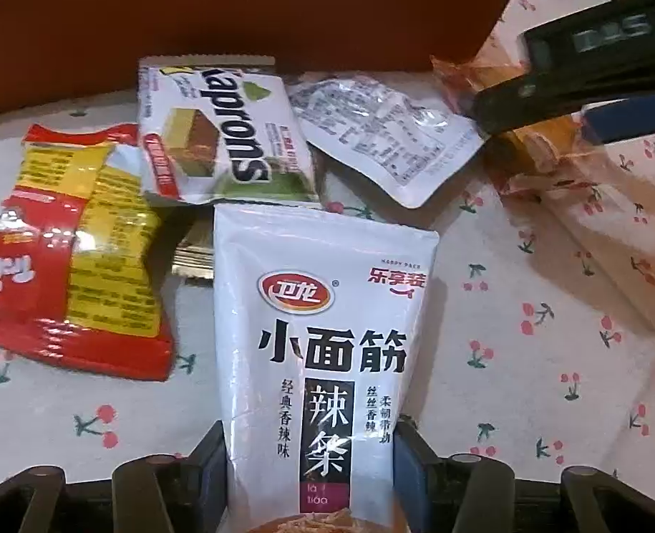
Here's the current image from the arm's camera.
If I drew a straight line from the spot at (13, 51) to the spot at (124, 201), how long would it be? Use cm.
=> 8.6
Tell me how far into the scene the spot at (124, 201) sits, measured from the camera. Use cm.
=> 17.0
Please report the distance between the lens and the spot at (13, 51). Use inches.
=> 6.8
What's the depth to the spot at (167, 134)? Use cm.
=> 17.2
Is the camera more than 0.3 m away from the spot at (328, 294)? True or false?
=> false
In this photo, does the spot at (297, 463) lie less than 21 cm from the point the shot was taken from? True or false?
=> true
